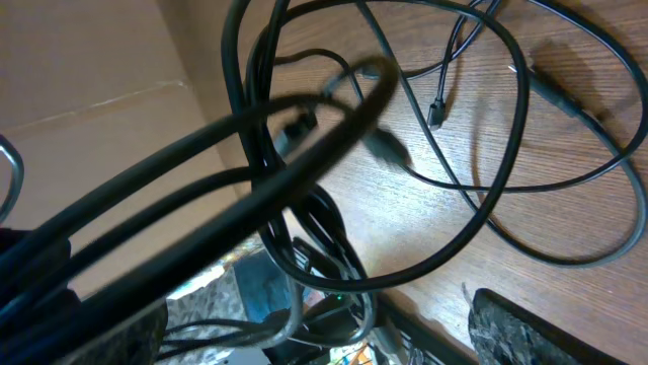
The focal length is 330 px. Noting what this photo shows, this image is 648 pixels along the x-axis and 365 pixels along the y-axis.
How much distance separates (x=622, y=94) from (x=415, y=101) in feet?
0.398

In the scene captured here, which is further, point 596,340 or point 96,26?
point 96,26

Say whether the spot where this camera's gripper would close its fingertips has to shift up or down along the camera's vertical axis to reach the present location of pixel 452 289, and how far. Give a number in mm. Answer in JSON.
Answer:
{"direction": "down", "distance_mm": 69}

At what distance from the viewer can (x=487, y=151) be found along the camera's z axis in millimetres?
216

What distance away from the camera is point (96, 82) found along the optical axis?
0.723 metres

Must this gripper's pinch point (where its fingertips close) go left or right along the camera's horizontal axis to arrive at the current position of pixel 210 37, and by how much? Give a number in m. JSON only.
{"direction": "left", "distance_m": 0.187}

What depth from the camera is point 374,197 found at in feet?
1.170

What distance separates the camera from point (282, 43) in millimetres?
367

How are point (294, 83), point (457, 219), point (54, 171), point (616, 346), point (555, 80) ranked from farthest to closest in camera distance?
point (54, 171), point (294, 83), point (457, 219), point (616, 346), point (555, 80)

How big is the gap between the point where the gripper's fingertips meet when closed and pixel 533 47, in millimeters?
167

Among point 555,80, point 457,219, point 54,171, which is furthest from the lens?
point 54,171

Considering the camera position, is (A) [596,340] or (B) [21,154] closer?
(A) [596,340]

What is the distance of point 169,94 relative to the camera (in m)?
0.802

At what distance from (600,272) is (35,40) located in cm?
93.6

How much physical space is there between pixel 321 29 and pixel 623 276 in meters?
0.282

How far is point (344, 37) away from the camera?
280 mm

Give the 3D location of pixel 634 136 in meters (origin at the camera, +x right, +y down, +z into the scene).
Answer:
(0.145, -0.021, 0.150)

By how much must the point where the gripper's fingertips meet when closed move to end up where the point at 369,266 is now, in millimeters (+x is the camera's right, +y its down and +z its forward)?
(64, 78, 346)

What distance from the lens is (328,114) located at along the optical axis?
352 millimetres

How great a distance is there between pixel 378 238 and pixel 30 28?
0.789m

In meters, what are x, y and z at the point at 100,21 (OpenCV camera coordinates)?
(-0.476, -0.345, 0.703)

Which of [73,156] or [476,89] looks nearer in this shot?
[476,89]

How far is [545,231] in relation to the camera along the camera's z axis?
20.7 centimetres

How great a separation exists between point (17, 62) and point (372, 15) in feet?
2.517

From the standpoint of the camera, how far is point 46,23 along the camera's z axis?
2.161ft

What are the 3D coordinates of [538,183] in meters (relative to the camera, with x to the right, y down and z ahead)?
(0.131, 0.001, 0.197)

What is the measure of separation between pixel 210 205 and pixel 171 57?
1.261 feet
